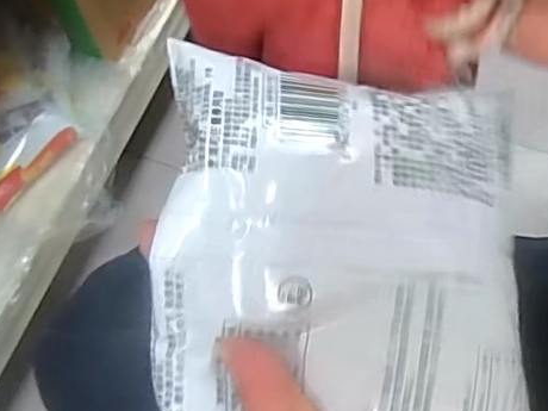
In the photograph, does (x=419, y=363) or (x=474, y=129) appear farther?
(x=474, y=129)

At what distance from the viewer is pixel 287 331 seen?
0.200 m

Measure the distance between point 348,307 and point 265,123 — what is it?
0.059 m

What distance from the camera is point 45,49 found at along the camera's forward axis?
77.0 cm

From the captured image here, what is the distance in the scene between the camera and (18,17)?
0.774 meters

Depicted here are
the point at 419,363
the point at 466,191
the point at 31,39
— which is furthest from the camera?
the point at 31,39

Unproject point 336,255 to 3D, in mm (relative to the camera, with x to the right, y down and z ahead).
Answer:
(18, 15, 196)

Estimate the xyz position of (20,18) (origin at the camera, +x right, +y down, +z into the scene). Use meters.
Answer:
(-0.279, -0.206, 0.775)

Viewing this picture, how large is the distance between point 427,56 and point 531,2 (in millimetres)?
39

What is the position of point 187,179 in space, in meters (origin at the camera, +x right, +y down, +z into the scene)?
(-0.025, -0.007, 0.198)

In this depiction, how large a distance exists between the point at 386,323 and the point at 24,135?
635 millimetres

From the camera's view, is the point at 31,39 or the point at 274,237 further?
the point at 31,39

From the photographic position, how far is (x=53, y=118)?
0.756 metres

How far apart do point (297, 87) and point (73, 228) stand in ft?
1.845

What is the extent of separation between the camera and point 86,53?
0.761 metres

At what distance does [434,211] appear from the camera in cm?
20.1

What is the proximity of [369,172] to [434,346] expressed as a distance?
0.176 feet

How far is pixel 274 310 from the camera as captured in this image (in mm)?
198

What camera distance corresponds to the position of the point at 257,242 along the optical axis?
0.196m

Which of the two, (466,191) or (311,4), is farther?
(311,4)

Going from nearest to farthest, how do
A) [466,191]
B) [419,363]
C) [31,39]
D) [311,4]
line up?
[419,363]
[466,191]
[311,4]
[31,39]

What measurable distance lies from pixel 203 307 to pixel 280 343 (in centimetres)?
2.5

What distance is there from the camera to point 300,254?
0.196 meters
